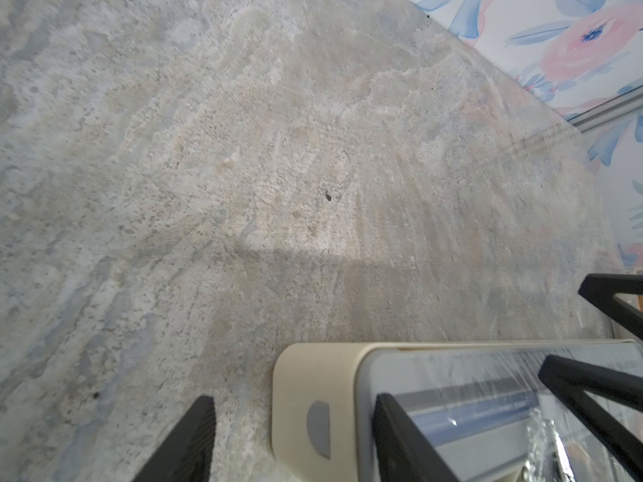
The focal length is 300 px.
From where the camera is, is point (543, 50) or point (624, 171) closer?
point (543, 50)

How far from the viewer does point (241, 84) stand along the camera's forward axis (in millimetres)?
167

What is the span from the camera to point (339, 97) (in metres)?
0.22

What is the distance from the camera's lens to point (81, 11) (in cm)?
12.3

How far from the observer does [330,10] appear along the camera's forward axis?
234 mm

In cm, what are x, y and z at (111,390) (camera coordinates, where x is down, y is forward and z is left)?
(5.1, 10.4, 7.6)

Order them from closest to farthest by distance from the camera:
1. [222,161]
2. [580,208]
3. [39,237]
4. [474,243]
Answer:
[39,237] < [222,161] < [474,243] < [580,208]

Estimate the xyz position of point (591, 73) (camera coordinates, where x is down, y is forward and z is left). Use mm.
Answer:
(-271, 559, -462)

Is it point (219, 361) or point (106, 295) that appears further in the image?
point (219, 361)

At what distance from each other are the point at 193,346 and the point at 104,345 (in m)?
0.03

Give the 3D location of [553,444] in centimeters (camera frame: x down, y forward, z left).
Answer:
(9.0, 15.6, -11.0)

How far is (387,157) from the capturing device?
23.6 cm

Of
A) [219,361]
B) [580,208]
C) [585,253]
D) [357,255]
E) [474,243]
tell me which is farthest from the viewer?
[580,208]

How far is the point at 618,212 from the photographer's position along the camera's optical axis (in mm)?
649

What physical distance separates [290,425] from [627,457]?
13.7 centimetres

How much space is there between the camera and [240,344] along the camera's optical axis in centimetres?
13.6

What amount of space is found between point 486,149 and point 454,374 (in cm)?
30.0

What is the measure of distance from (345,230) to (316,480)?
0.12 m

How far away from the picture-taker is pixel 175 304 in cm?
12.2

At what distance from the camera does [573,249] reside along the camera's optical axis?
0.45 metres

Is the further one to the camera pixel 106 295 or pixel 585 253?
pixel 585 253

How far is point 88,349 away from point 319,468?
0.09 meters
